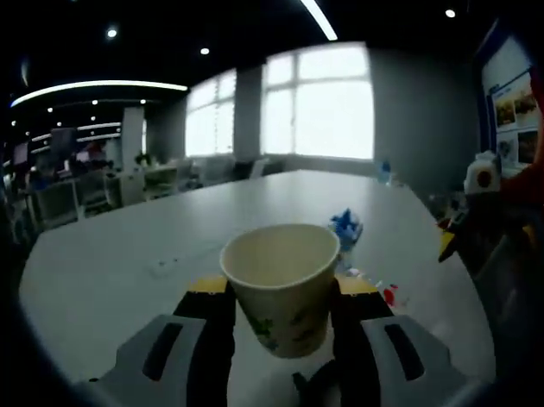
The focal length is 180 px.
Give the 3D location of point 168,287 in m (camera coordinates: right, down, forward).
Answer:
(-0.173, 0.140, 0.247)

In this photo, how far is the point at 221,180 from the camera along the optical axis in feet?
8.212

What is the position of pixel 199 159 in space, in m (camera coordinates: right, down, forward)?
(-1.140, -0.671, 2.642)

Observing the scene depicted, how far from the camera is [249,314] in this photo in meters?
0.089

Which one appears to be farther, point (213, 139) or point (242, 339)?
point (213, 139)

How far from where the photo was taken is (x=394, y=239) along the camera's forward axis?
406 millimetres

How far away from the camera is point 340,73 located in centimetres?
193.6

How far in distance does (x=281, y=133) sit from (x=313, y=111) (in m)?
0.598

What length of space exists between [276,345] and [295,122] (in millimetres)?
2768

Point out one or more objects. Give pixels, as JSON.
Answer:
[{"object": "white paper cup", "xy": [281, 286]}, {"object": "white table", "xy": [118, 264]}]

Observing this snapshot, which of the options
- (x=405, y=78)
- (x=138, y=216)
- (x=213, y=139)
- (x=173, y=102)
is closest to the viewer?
(x=138, y=216)

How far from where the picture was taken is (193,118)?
3759 mm

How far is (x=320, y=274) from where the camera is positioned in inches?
3.24

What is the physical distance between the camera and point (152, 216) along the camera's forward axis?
0.568 metres

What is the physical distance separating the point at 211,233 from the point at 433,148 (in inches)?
96.51

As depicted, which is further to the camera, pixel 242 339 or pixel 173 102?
pixel 173 102

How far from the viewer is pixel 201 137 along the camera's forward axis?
3725mm

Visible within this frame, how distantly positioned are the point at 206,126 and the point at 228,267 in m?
4.108
